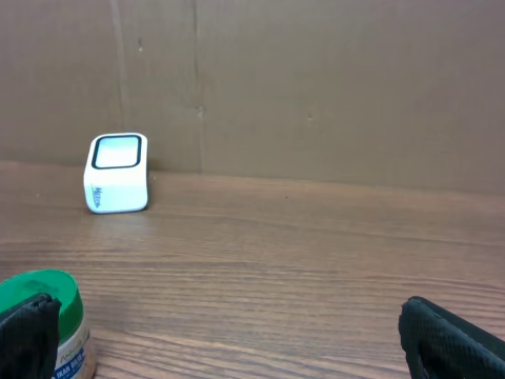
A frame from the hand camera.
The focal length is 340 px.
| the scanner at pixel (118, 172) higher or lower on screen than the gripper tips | higher |
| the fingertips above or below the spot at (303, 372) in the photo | above |
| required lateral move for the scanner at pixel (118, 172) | left |
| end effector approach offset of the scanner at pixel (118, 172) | 0.395 meters |
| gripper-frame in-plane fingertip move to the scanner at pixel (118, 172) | left by 0.180 meters, then down by 0.116 meters |
